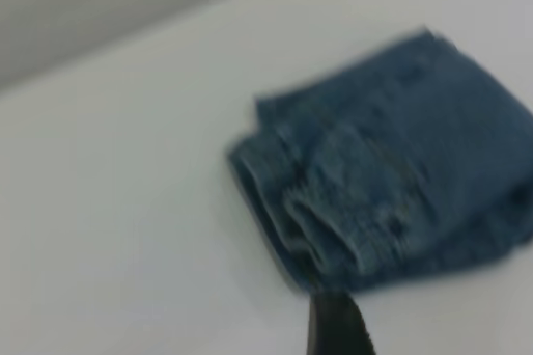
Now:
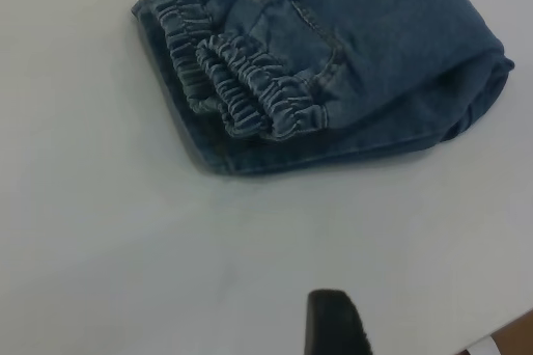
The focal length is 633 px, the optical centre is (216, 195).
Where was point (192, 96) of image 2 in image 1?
[282, 233]
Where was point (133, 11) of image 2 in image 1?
[225, 154]
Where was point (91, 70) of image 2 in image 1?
[197, 210]
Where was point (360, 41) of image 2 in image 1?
[430, 169]
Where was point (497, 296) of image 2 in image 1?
out of view
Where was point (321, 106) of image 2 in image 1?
[399, 236]
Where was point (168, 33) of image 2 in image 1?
[257, 180]
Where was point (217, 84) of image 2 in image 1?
[303, 226]
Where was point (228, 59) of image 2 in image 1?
[312, 205]
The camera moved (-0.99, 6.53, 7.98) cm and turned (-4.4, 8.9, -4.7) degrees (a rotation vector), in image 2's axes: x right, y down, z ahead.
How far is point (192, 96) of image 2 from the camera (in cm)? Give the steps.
Match in image 1: (282, 233)
Lens distortion: small
Without the rotation = (282, 233) rotated by (4.4, -8.9, 4.7) degrees = (182, 185)
Parallax in y = 185 - 96 = 89 px
Pixels from centre = 185 - 195 = -10 px
Depth = (focal length * move down - pixels from centre * move ahead) / parallax = (633 * 6.53 - (-10) * 7.98) / 89 = (4133.49 - (-79.8)) / 89 = 4213.29 / 89 = 47.3 cm
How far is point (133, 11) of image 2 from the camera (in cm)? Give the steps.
Match in image 1: (225, 154)
Lens distortion: small
Without the rotation = (225, 154) rotated by (4.4, -8.9, 4.7) degrees = (131, 101)
Parallax in y = 101 - 11 = 90 px
Pixels from centre = 101 - 195 = -94 px
Depth = (focal length * move down - pixels from centre * move ahead) / parallax = (633 * 6.53 - (-94) * 7.98) / 90 = (4133.49 - (-750.12)) / 90 = 4883.61 / 90 = 54.3 cm
